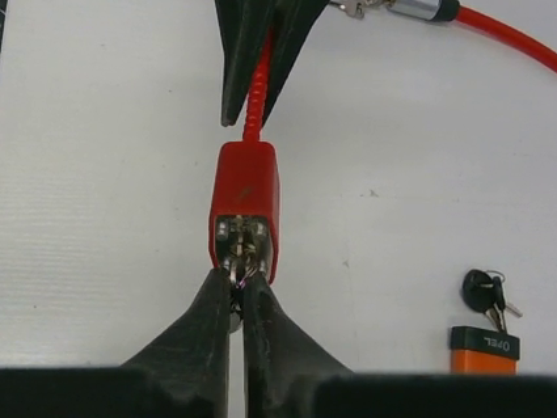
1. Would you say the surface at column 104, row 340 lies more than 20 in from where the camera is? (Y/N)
N
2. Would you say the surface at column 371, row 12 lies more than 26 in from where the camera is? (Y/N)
N
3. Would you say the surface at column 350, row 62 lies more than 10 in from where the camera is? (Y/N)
Y
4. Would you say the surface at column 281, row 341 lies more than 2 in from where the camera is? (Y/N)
Y
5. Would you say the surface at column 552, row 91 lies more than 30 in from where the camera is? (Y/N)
N
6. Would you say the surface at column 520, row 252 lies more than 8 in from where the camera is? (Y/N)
Y
